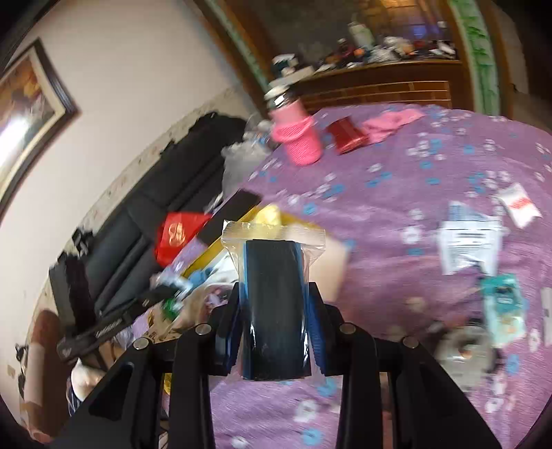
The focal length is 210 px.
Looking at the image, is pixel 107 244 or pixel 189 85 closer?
pixel 107 244

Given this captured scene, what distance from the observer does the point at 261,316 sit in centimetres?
9.1

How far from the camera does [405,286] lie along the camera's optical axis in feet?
0.655

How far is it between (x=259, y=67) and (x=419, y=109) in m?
1.195

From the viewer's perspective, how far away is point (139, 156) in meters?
1.132

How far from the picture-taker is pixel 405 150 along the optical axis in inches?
13.44

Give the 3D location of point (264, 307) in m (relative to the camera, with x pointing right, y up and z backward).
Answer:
(-0.005, -0.034, -0.093)

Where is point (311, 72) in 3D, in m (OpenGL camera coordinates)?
(0.232, 1.020, -1.058)

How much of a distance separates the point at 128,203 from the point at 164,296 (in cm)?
108.7

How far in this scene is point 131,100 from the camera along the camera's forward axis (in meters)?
0.983

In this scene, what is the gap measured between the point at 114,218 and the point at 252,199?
1025mm

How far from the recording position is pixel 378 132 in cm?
39.7

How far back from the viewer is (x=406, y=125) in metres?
0.384

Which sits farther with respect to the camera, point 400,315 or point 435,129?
point 435,129

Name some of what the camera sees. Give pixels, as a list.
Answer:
- clear zip bag (274, 276)
- teal packet (505, 307)
- small white sachet (519, 206)
- white-and-blue pouch (469, 242)

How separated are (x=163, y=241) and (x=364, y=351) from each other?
3.525 ft

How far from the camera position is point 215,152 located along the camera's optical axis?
1261 millimetres
